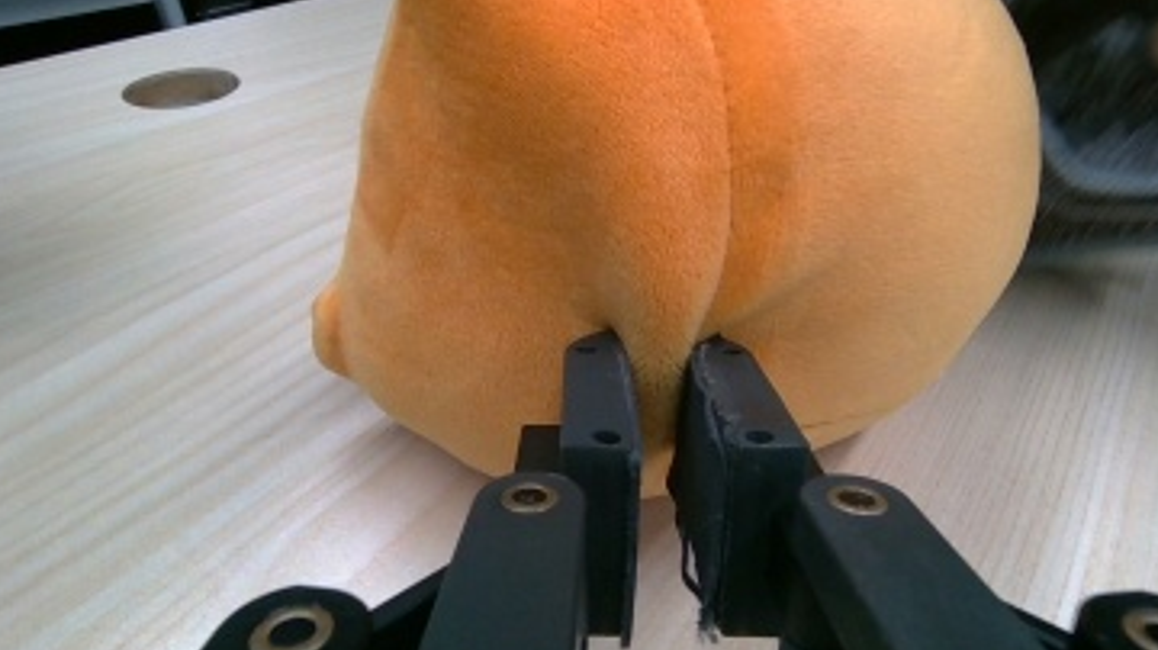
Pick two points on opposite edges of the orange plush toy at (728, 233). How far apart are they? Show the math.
Actual size ~ 12.5 cm
Edges: (349, 233), (1024, 233)
Size in pixels = 1024 - 349 = 675 px
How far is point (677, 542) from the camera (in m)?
0.149
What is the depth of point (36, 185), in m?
0.250
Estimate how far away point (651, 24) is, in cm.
8.3
